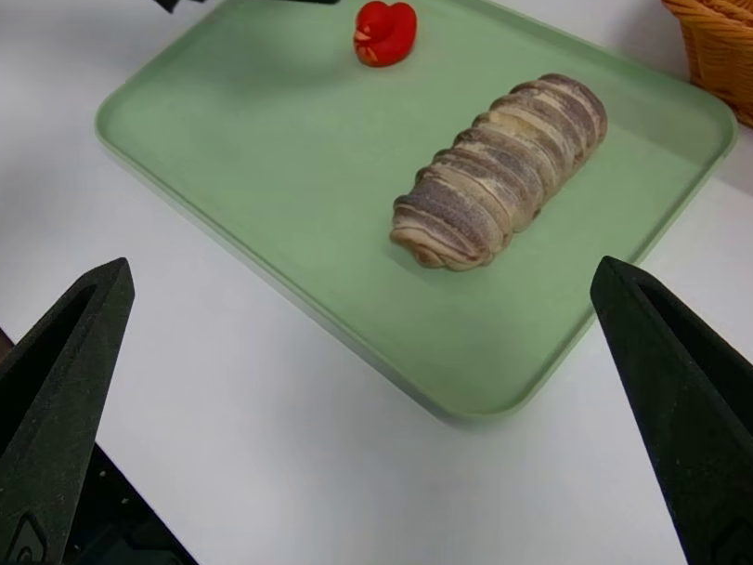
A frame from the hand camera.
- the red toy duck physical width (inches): 1.8
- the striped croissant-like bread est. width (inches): 2.6
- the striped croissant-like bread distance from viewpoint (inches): 13.3
